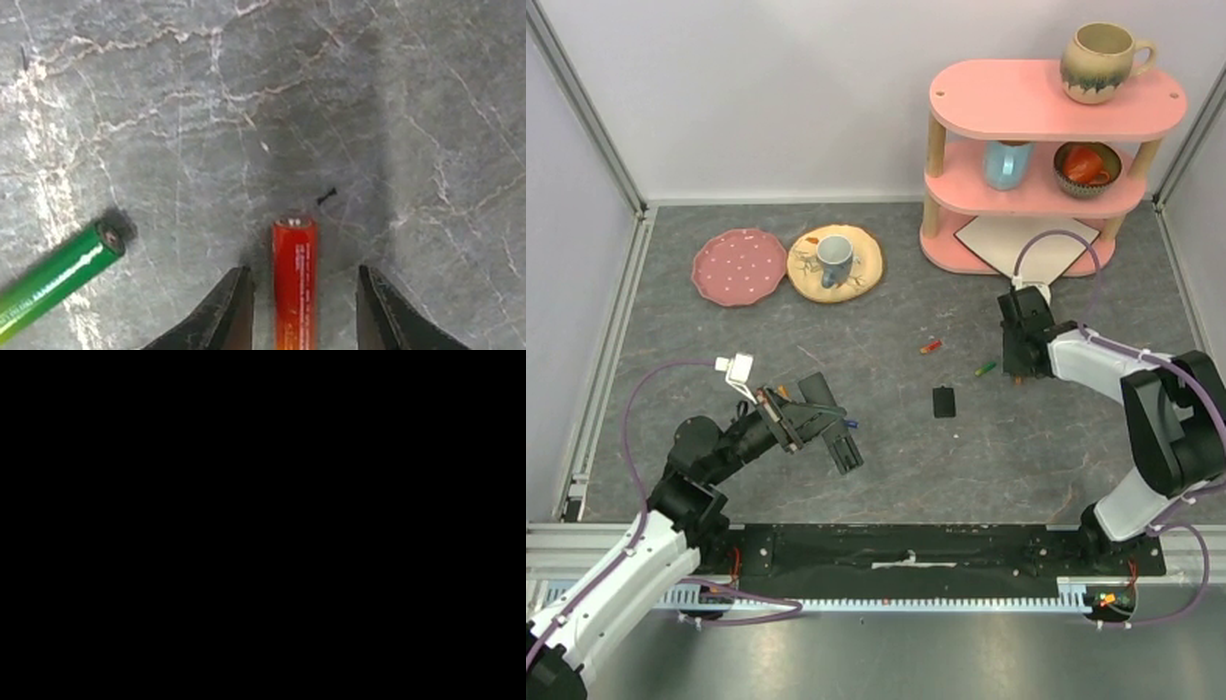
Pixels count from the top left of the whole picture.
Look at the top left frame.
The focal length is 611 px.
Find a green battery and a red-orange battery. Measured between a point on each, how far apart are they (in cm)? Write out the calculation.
Green battery: pixel (42, 286), depth ≈ 14.0 cm
Red-orange battery: pixel (295, 300), depth ≈ 14.5 cm
Offset across the image ≈ 5.8 cm
Depth offset = 14.5 − 14.0 = 0.5 cm
Straight-line distance = √(offset across the image² + depth offset²) = √(5.8² + 0.5²) = 5.8 cm
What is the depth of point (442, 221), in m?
0.15
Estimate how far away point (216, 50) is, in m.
0.14
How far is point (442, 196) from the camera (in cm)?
15.0
